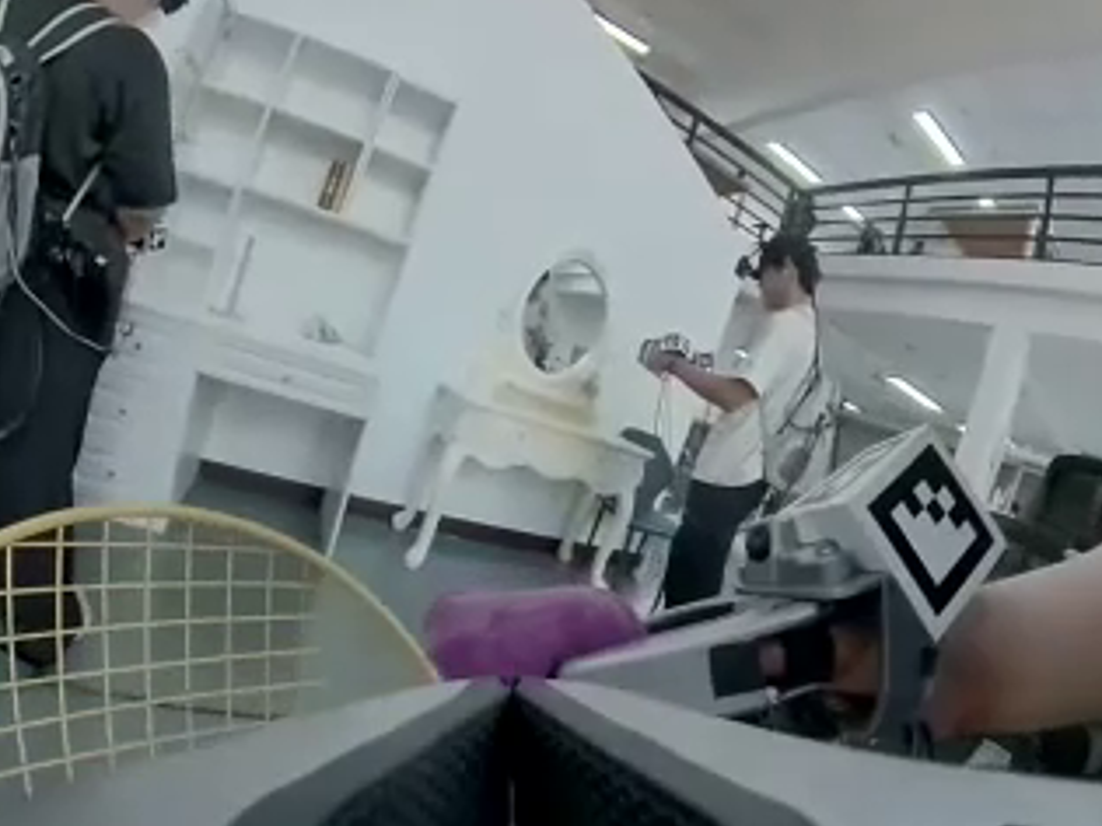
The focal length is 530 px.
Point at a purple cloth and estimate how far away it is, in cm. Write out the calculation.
Location: (481, 631)
Opposite edges: (427, 640), (640, 626)
Size in pixels = √((640 − 427)² + (640 − 626)²) = 213 px
Real size ≈ 8.8 cm
Depth = focal length × real size / size in pixels = 530 × 8.8 / 213 = 21.9 cm
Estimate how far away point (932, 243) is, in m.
3.559
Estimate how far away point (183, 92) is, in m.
1.618
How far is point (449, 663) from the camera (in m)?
0.194
